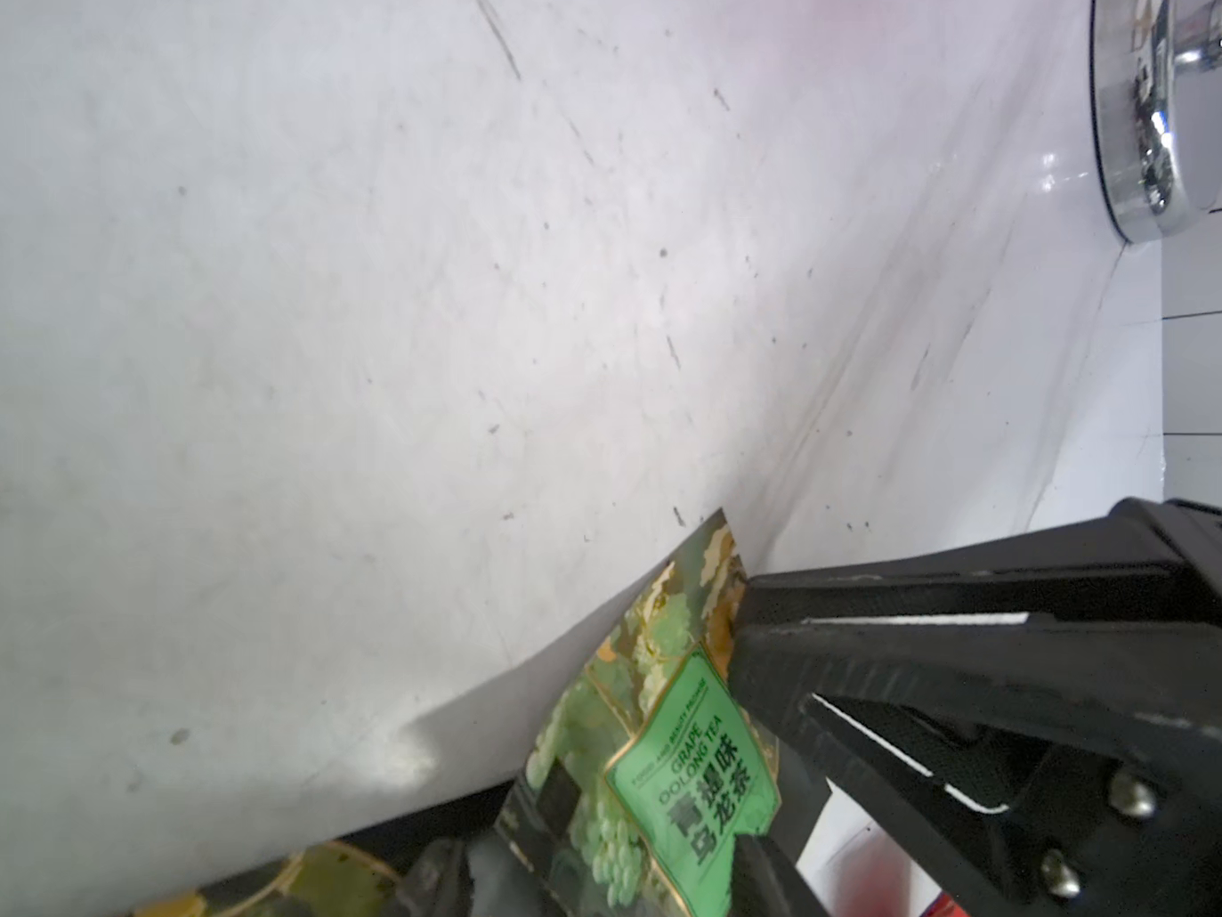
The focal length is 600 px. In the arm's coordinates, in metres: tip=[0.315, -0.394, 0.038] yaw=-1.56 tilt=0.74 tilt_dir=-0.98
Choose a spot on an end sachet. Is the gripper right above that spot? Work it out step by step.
End sachet: pixel (663, 800)
Going straight down, the gripper lands at: (539, 824)
Offset right in the picture ≈ 0.023 m
Offset up in the picture ≈ 0.000 m
Picture right, in the arm's axes = (cos(yaw), sin(yaw)) = (cos(-1.56), sin(-1.56)) = (0.011, -1.000)
Picture up, in the arm's axes = (-sin(yaw), cos(yaw)) = (1.000, 0.011)
Move = offset right · picture right + offset up · picture up = 0.023 · (0.011, -1.000) + 0.000 · (1.000, 0.011) = (0.000, -0.023) m
Goal = tip + move = (0.315, -0.394) + (0.000, -0.023) = (0.315, -0.417) m
Length of the move = √(0.000² + (-0.023)²) = 0.023 m
Lined up (within 0.02 m)? 0.023 ≥ 0.02, so no
